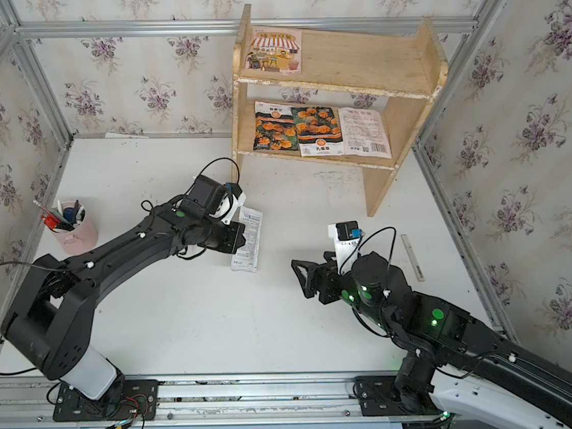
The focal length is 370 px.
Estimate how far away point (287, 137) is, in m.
0.92
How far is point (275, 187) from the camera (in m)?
1.11
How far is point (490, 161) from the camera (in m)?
0.98
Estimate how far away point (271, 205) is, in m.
1.05
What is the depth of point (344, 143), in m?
0.91
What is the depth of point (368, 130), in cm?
94.5
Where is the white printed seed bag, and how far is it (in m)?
(363, 132), 0.932 m
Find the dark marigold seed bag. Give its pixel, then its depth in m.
(275, 128), 0.942 m
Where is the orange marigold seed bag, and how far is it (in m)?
(319, 133), 0.940 m
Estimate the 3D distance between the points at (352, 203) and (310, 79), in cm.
47.3
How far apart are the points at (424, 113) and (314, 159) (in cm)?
25.3
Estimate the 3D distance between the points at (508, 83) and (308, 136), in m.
0.51
